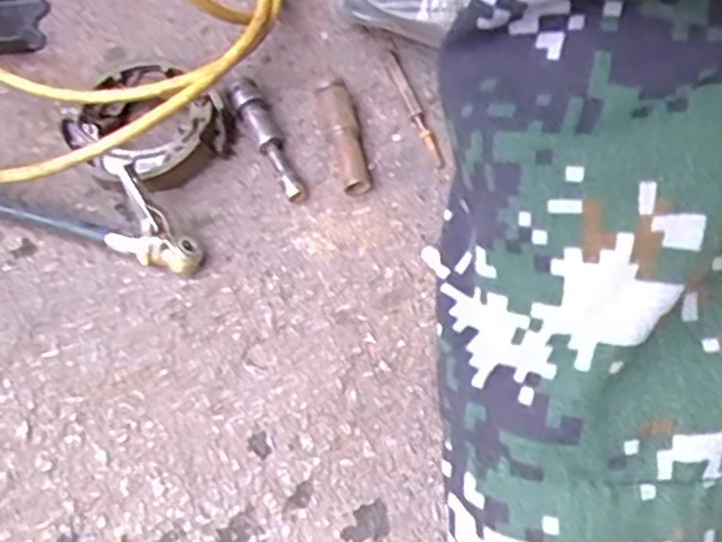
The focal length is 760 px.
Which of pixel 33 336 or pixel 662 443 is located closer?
pixel 662 443

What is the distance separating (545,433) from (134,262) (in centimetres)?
32.1

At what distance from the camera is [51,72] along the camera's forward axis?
1.715ft

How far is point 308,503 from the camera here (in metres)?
0.40

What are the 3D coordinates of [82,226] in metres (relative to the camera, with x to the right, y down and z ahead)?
(-0.165, -0.027, 0.449)

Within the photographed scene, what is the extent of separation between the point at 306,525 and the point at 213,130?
0.790 ft

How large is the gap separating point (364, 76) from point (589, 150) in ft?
1.15

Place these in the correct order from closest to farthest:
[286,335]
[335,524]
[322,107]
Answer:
[335,524] → [286,335] → [322,107]

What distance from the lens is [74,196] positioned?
0.47 m

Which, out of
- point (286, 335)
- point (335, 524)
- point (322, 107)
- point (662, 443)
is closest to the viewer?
point (662, 443)

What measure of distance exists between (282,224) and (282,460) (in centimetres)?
14.4

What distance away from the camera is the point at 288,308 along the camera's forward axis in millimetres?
444

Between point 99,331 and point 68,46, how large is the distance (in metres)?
0.22

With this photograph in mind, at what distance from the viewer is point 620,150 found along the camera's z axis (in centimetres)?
18.6

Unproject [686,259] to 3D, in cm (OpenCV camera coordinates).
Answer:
(7.5, -0.3, 17.6)

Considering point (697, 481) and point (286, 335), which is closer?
point (697, 481)

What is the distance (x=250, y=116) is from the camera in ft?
1.58

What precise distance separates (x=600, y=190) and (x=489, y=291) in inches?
1.77

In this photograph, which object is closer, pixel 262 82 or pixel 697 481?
pixel 697 481

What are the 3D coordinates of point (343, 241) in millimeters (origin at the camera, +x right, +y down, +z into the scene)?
(-11, -18, 461)

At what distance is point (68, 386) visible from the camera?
425 millimetres

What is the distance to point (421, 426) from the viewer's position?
0.41 meters

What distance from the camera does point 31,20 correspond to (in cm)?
52.8
